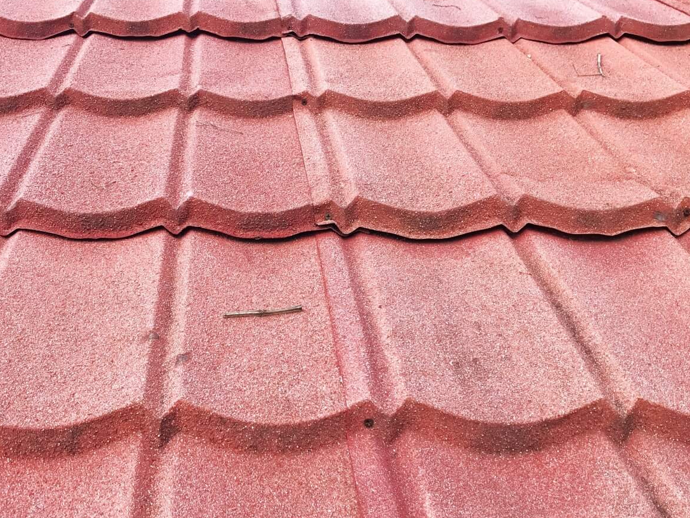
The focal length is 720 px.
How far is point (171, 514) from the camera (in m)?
0.550
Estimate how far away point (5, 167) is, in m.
0.808
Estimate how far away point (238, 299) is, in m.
0.700
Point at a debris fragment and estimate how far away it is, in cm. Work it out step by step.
Location: (263, 312)
Opposite edges: (223, 315), (301, 309)
Size in the image = √((301 - 223)² + (315 - 309)²) = 78 px
Actual size ≈ 7.4 cm
Depth = focal length × actual size / size in the image = 720 × 7.4 / 78 = 68.3 cm
